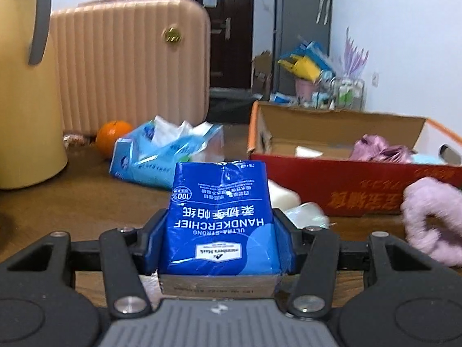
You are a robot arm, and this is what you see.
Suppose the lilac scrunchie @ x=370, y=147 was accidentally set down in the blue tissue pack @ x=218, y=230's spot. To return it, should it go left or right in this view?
right

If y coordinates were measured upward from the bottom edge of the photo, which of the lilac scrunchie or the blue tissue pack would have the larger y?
the lilac scrunchie

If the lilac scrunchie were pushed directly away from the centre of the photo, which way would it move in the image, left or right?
right

